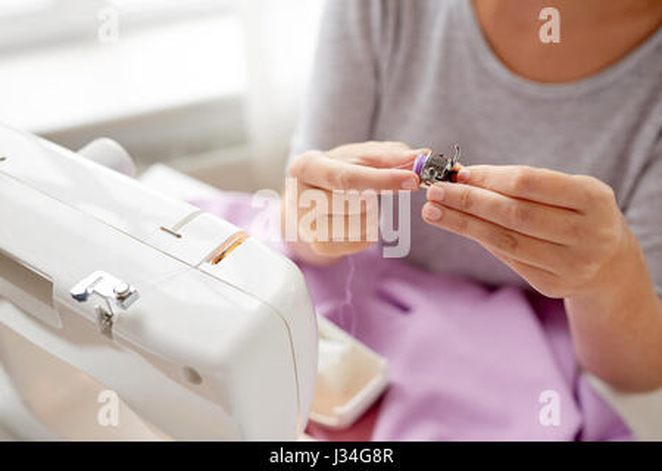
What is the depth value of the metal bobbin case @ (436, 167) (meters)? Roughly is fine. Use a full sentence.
The metal bobbin case @ (436, 167) is at a depth of 0.81 m.
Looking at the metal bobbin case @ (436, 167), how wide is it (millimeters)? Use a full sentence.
Side to side, the width of the metal bobbin case @ (436, 167) is about 23 mm.
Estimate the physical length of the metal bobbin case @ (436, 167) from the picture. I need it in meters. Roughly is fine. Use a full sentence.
End to end, the metal bobbin case @ (436, 167) spans about 0.04 m.
